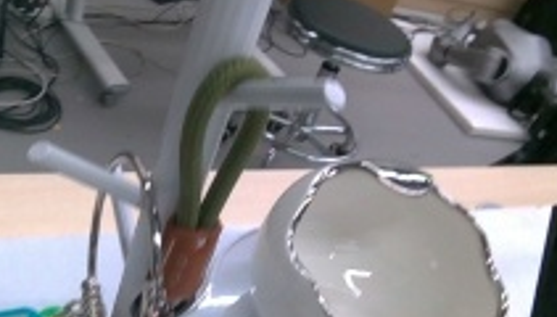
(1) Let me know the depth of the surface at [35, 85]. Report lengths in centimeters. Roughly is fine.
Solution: 150 cm.
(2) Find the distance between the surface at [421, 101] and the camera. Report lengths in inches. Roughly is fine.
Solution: 93 in.
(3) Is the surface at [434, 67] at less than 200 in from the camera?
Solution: Yes.
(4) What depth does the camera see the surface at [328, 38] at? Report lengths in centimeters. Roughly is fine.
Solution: 130 cm.
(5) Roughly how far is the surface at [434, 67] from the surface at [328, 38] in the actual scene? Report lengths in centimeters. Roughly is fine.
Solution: 138 cm.
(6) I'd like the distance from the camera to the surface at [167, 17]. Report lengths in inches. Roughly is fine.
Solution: 84 in.
